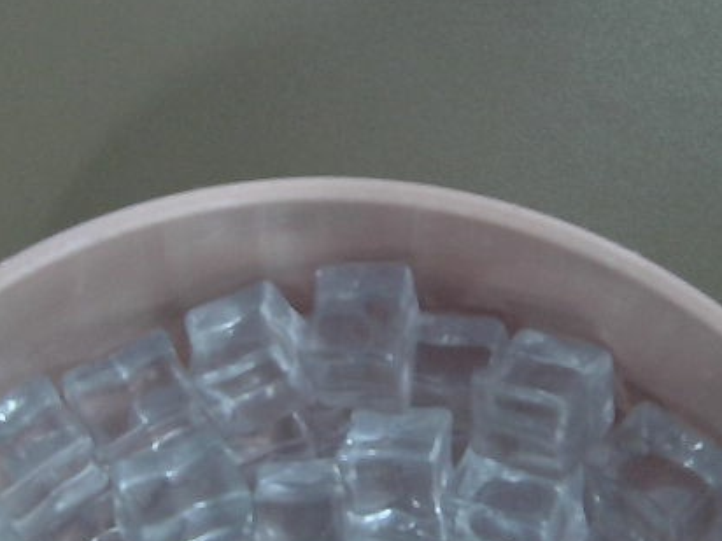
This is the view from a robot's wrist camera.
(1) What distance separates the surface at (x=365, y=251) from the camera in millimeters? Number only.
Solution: 175
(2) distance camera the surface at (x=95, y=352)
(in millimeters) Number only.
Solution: 173
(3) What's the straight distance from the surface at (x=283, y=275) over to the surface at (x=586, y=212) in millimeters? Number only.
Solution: 90
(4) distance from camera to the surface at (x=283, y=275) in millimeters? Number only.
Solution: 175
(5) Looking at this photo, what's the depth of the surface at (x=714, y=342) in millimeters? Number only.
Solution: 193
